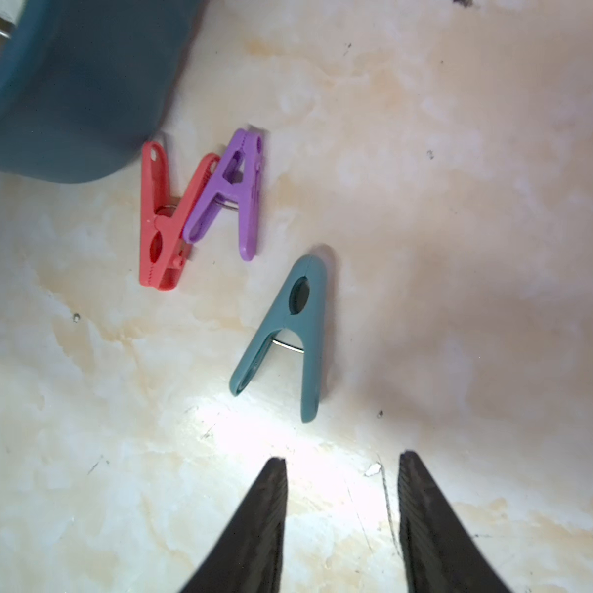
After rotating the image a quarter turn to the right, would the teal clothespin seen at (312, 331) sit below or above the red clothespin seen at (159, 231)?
below

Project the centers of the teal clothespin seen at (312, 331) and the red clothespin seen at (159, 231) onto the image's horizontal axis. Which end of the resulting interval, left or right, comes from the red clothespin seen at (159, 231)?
left

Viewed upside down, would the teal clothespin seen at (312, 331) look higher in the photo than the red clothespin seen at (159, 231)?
yes

